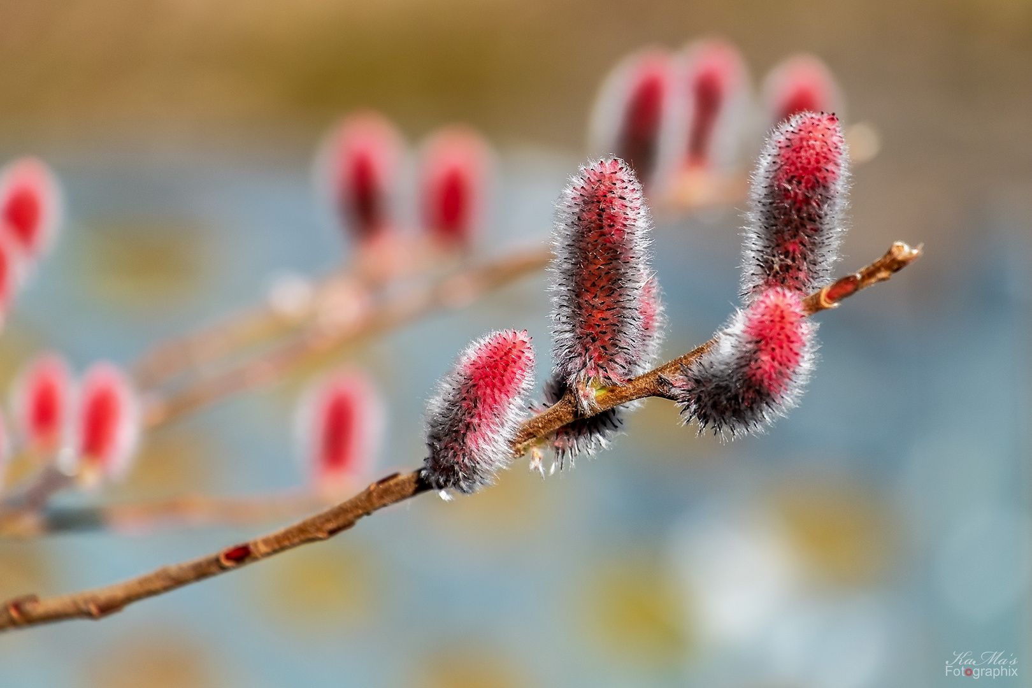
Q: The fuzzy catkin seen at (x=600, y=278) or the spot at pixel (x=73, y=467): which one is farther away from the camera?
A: the spot at pixel (x=73, y=467)
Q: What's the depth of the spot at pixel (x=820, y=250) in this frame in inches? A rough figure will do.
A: 7 inches
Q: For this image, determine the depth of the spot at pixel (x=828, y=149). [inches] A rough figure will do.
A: 7 inches
